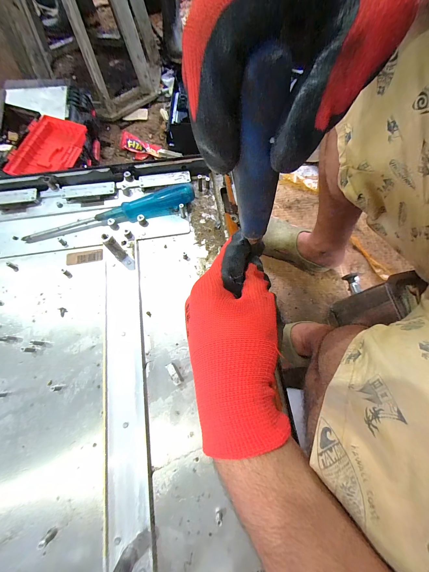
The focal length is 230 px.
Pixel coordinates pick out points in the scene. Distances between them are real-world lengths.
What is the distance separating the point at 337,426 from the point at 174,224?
0.983 feet

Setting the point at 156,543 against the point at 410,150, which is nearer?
the point at 156,543

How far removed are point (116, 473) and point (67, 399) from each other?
0.316ft

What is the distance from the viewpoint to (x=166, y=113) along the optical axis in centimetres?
84.9

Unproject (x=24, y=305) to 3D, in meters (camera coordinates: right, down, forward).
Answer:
(-0.251, 0.026, 0.300)

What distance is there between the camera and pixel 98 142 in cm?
79.7

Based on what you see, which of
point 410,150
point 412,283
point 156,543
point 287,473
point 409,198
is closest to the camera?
point 287,473

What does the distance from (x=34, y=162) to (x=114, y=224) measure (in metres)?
0.488

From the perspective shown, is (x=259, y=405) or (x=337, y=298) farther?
(x=337, y=298)

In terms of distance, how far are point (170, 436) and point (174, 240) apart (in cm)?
24.7

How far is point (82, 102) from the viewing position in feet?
2.330

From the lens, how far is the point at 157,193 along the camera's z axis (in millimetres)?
326

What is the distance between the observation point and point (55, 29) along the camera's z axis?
93.7cm

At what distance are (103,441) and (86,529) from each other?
0.075 meters

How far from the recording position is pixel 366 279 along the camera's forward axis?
25.47 inches

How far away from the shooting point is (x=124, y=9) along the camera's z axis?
0.669 metres

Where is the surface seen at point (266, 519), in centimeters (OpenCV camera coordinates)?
(2.6, 11.9, 11.6)

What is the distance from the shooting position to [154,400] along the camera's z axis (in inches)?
10.34

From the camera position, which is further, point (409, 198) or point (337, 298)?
point (337, 298)

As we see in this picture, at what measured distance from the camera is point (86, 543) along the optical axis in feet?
0.737

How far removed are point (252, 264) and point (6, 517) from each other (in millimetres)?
355

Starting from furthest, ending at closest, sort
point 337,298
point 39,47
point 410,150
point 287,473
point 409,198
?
1. point 39,47
2. point 337,298
3. point 409,198
4. point 410,150
5. point 287,473

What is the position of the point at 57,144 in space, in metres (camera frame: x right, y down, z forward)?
(-0.422, -0.380, 0.612)
